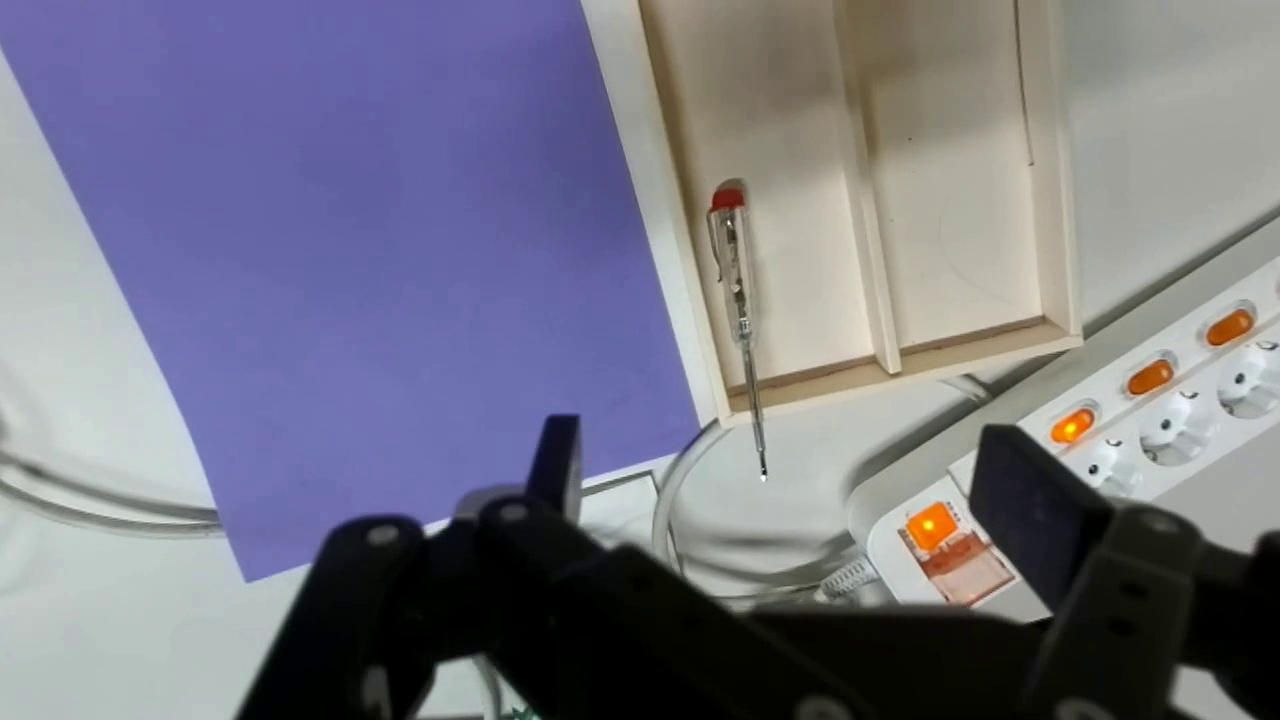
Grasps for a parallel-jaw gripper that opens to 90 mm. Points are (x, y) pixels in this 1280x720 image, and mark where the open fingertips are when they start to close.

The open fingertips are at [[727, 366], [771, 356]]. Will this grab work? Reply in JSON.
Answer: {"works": true}

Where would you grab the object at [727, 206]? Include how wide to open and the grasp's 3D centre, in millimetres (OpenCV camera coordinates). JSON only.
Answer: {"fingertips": [[703, 344], [775, 364]], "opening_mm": 38, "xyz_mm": [48, -4, 372]}

